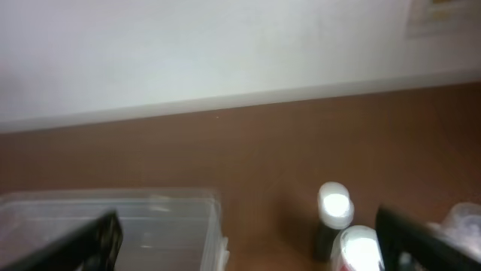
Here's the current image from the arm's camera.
Aiming the tool tip at the container near (174, 241) without moving forward requires 94 millimetres to the left and 216 millimetres down.
The gap from the gripper tips to the small bottle near (334, 203) is around 174 millimetres.
Only counting the approach direction, the container near (174, 241) is forward of the fingertip plane by 185 millimetres.
